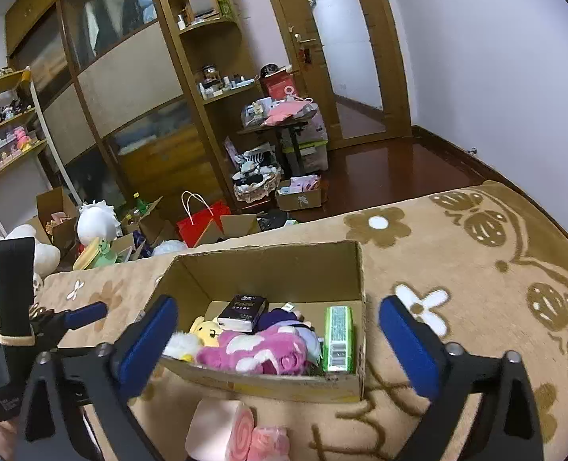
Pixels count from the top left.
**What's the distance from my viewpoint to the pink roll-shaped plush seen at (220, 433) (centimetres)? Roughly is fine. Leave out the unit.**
17

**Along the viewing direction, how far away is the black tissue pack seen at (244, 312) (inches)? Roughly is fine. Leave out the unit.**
12

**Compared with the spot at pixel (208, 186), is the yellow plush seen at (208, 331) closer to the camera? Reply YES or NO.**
YES

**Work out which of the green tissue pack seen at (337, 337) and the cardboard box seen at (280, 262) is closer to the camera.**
green tissue pack

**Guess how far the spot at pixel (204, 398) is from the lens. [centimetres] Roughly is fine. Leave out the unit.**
21

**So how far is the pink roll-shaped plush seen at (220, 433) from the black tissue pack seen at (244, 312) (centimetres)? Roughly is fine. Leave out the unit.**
16

